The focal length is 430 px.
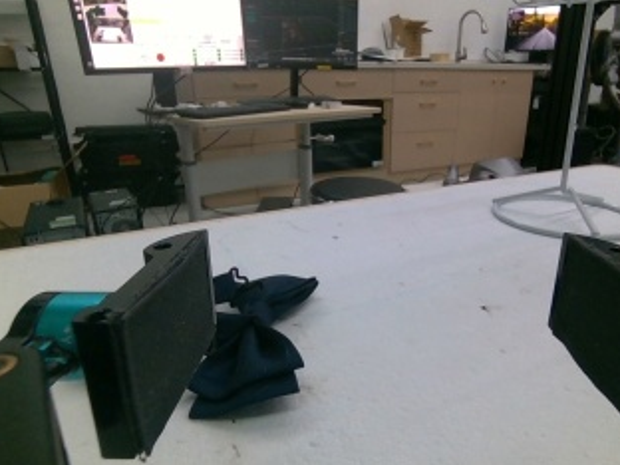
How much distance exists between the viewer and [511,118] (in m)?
3.590

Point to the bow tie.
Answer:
[249, 340]

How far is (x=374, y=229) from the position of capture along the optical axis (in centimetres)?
39.5

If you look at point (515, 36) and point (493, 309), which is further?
point (515, 36)

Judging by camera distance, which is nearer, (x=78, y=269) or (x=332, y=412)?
(x=332, y=412)

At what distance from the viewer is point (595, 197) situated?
17.64 inches

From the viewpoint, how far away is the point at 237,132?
2.590 metres

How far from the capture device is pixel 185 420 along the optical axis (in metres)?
0.180

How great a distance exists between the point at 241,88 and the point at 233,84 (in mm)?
49

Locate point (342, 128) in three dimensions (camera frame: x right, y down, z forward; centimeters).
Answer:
(22.4, -69.8, 287.1)

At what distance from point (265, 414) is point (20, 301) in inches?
7.67

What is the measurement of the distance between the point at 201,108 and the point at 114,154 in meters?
1.198

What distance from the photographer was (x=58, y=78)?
8.789 feet

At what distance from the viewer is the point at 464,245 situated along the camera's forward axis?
351 mm

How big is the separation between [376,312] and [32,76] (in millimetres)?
3146

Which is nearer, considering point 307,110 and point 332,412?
point 332,412

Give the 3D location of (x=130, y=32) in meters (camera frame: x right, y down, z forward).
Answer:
(-0.610, -0.682, 1.502)

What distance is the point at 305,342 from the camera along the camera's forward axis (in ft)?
0.747
